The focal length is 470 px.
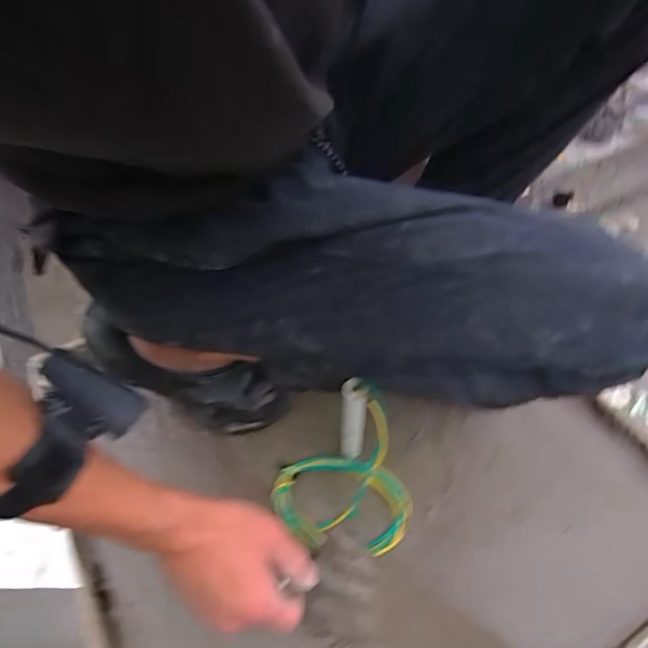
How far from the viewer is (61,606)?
206.9cm

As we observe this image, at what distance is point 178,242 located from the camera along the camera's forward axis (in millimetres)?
331

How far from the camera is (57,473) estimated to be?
0.284 metres

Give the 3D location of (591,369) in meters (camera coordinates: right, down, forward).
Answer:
(0.221, 0.038, 0.390)

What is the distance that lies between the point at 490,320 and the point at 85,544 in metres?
0.479

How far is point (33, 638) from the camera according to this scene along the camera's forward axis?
1959 millimetres

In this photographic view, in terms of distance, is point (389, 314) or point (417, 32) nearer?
point (389, 314)

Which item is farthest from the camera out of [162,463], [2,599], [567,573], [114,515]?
[2,599]

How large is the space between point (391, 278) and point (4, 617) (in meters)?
2.434

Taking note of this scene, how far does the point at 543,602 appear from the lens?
483mm

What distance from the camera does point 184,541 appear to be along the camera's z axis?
1.105 ft

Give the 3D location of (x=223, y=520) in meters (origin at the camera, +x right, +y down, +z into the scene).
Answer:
(-0.077, 0.149, 0.358)

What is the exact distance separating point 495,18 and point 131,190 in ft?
1.079

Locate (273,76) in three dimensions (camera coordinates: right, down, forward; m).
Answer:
(-0.035, -0.173, 0.330)

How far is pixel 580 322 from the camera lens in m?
0.377

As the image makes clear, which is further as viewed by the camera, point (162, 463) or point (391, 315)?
point (162, 463)

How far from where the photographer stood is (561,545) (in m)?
0.526

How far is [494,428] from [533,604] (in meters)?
0.189

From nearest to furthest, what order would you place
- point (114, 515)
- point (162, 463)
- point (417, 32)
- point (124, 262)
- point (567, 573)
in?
point (114, 515), point (124, 262), point (417, 32), point (567, 573), point (162, 463)

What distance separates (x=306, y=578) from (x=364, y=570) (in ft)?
0.220

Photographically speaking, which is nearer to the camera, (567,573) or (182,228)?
(182,228)

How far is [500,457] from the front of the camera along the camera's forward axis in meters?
0.583

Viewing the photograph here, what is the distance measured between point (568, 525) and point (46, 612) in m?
2.332
